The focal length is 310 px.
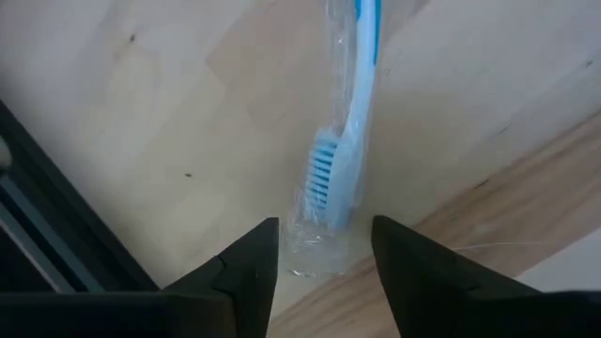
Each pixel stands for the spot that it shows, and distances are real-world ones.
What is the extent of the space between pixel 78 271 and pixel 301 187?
0.346ft

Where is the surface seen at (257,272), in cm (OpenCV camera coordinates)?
(-1.0, 2.4, 7.1)

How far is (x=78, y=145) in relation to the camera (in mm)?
134

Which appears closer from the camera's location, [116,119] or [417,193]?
[417,193]

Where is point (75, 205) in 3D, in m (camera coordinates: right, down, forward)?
(-0.104, 0.015, 0.137)

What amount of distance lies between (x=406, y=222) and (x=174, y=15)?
0.368 feet

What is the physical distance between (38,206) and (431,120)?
163 millimetres

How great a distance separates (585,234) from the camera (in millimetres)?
91

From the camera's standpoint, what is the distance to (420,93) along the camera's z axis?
9.5 centimetres

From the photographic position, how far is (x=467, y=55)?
0.090 meters

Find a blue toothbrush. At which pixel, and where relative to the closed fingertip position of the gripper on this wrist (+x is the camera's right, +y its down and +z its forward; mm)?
(349, 141), offset (6, -29, -7)

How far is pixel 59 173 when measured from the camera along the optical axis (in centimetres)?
13.9

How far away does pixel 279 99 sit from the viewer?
0.352 feet

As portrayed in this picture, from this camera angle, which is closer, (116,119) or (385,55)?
(385,55)

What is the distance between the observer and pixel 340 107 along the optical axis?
0.102 m

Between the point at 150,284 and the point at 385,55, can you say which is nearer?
the point at 385,55

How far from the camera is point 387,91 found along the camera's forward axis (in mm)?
98

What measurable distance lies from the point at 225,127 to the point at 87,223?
83mm
